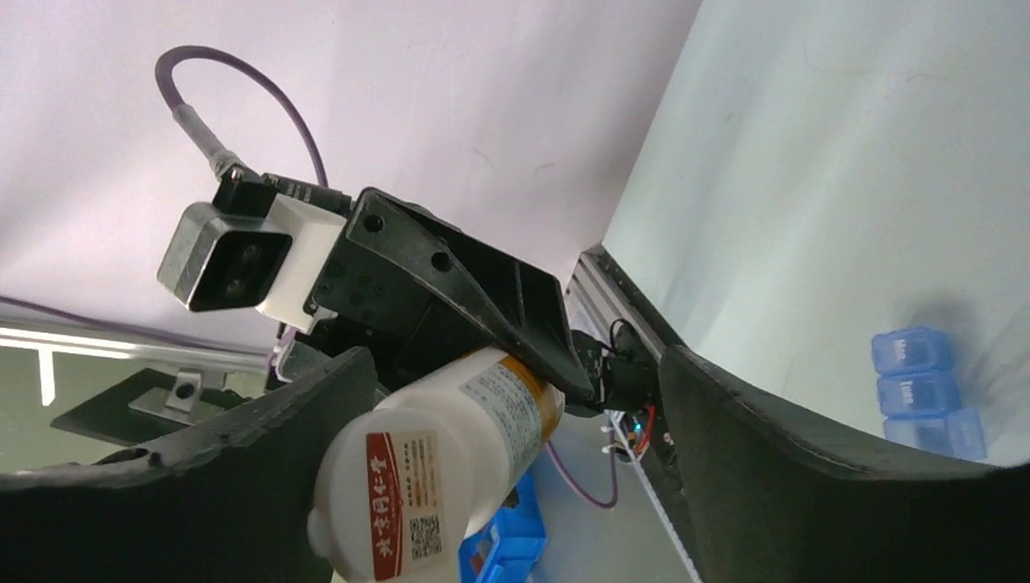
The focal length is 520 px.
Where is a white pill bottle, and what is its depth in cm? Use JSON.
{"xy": [426, 460], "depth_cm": 12.4}
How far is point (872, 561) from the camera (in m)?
0.062
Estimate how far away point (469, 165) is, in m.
0.785
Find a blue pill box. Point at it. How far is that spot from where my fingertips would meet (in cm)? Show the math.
Where the fingertips would meet: at (517, 354), depth ≈ 14.9 cm
Blue pill box: at (914, 349), depth ≈ 33.8 cm
Ahead = object depth − fingertip depth = 33.8 − 14.9 = 18.9 cm
Right of the fingertips ≈ 25.9 cm
Down from the fingertips ≈ 1.9 cm
Total distance = √(ahead² + right² + down²) = √(18.9² + 25.9² + 1.9²) = 32.1 cm
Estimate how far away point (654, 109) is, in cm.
79.2
